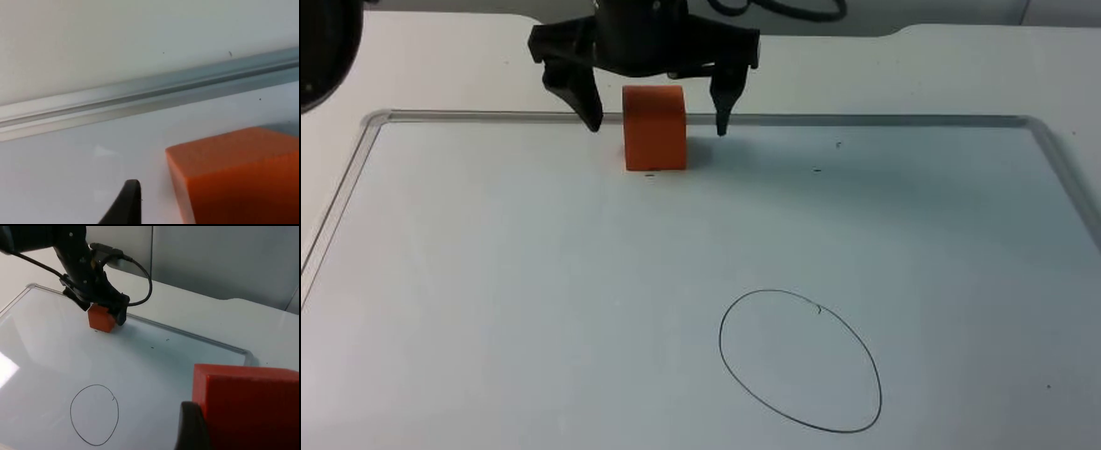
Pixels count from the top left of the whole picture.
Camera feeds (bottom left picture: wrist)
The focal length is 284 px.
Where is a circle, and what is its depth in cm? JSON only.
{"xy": [94, 414], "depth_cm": 53.1}
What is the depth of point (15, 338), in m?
0.644
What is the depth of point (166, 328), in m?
0.681
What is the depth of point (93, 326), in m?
0.664
